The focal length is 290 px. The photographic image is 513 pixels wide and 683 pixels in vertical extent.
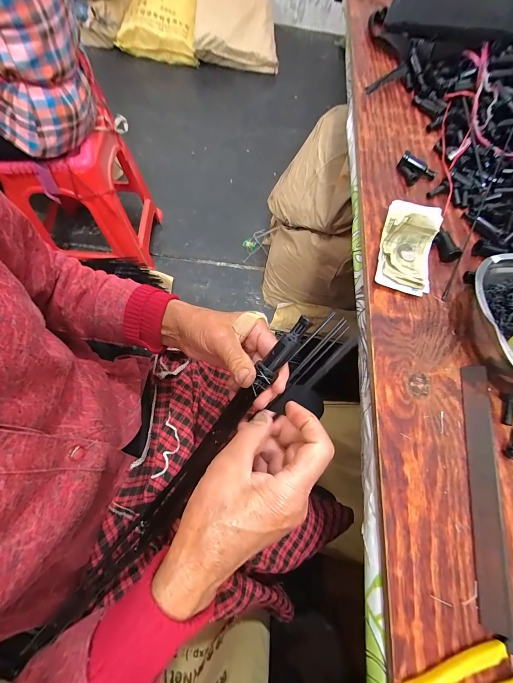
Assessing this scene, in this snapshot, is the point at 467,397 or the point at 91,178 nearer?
the point at 467,397

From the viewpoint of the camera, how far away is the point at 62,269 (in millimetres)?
324

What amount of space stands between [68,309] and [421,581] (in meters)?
0.469

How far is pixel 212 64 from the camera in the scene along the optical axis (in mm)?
2040

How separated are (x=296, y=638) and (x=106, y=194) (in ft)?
4.782

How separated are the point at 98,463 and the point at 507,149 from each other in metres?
0.815

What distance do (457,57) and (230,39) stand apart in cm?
219.8

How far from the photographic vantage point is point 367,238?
1.504 ft

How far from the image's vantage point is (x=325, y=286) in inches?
41.35

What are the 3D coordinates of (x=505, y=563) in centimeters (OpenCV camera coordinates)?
(25.4, 22.6, 29.6)

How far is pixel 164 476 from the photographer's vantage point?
353 mm

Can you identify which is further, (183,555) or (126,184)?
(126,184)

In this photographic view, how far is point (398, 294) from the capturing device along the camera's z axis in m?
0.418

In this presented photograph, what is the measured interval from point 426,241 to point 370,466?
0.342m

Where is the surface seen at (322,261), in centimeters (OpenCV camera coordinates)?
(21.8, -26.5, 96.3)

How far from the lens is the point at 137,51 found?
73.07 inches

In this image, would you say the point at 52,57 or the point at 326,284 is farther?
the point at 326,284

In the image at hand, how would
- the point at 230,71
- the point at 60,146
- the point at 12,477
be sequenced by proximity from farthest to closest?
the point at 230,71
the point at 60,146
the point at 12,477

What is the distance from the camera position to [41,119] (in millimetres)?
700

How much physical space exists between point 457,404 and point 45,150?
40.89 inches

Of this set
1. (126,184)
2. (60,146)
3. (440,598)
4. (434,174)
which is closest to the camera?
(440,598)

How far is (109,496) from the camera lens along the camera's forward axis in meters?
0.355

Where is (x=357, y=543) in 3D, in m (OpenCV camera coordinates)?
(0.325, 0.650, 0.931)
